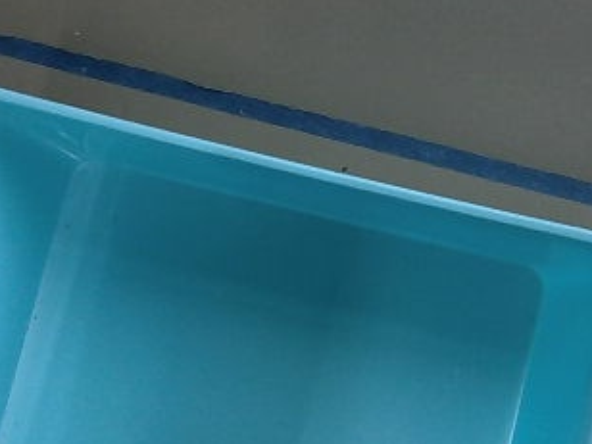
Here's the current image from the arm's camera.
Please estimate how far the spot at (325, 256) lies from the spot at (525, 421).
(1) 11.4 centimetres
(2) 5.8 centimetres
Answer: (1)
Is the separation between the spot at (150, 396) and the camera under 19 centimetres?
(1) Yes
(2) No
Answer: (2)
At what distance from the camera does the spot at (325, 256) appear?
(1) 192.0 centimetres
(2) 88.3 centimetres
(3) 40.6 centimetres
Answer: (3)
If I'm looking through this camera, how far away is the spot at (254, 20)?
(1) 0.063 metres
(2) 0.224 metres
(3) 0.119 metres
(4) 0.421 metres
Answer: (4)
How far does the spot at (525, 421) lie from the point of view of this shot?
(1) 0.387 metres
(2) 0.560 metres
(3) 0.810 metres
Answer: (1)
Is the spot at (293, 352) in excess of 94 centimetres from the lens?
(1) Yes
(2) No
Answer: (2)
